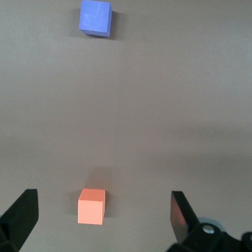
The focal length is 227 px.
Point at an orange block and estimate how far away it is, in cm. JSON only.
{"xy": [102, 201], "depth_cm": 54.7}
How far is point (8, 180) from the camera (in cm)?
60.3
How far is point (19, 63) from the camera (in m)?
0.547
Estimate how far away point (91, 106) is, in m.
0.560
